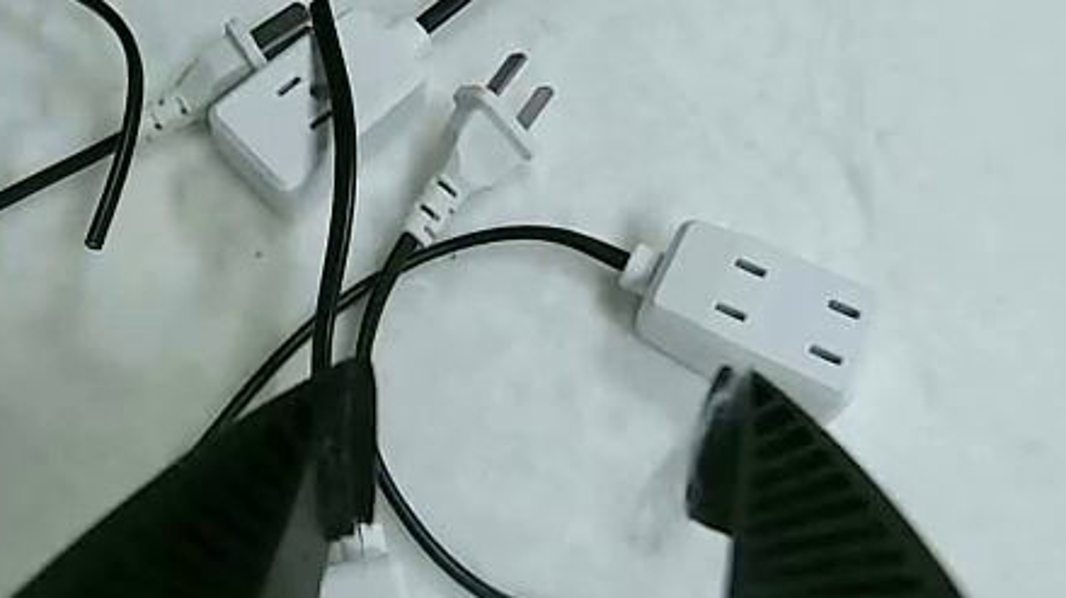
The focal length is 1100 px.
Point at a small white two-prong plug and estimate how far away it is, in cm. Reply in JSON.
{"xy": [490, 141], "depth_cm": 25.4}
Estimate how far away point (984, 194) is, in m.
0.27
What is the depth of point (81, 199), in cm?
26.7
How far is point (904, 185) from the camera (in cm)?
26.6
